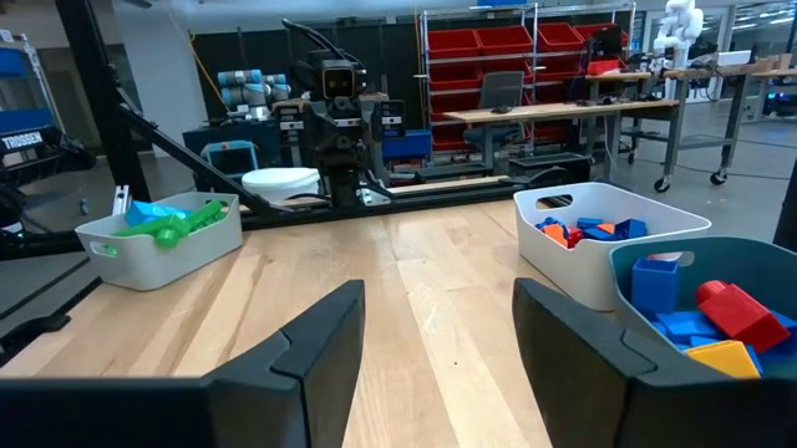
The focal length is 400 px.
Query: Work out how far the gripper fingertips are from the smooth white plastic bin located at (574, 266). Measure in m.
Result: Distance is 0.355 m.
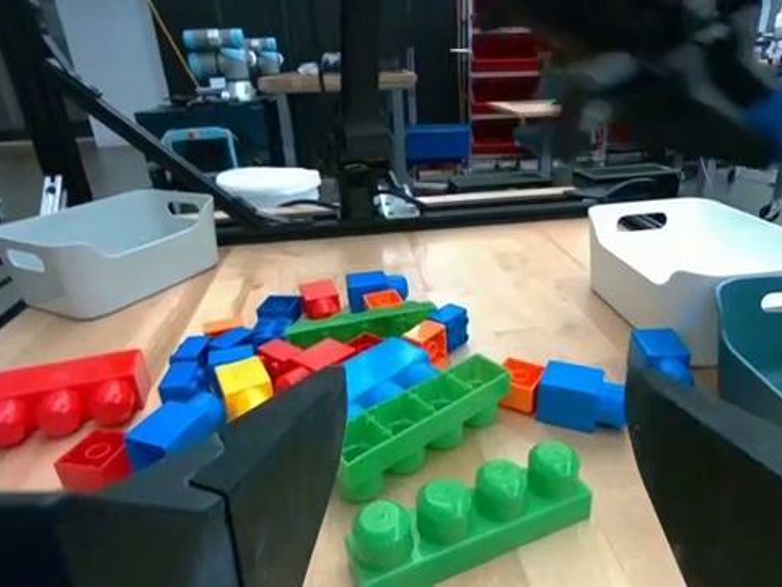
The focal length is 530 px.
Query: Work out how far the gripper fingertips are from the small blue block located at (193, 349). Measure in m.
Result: Distance is 0.351 m.
